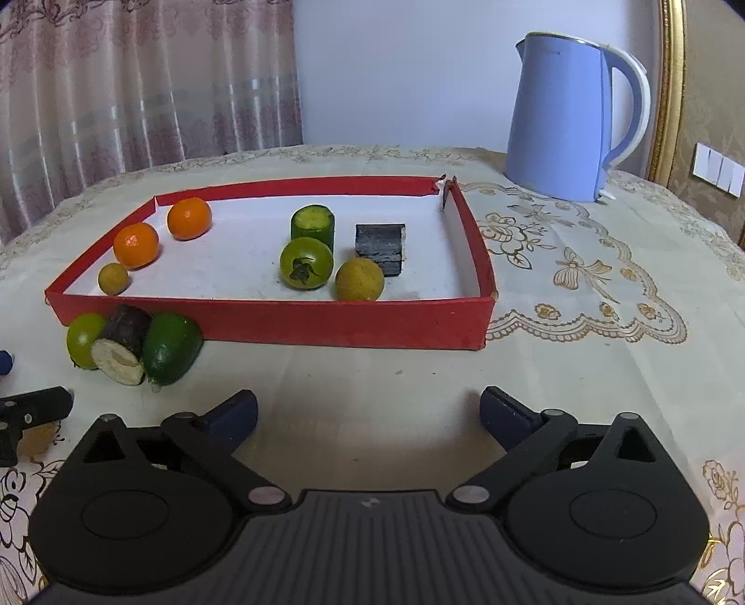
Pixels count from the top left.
What's the actual width across the green round fruit at (306, 259), in centimetres? Answer in a sentence.
The real width of the green round fruit at (306, 259) is roughly 3.4 centimeters.

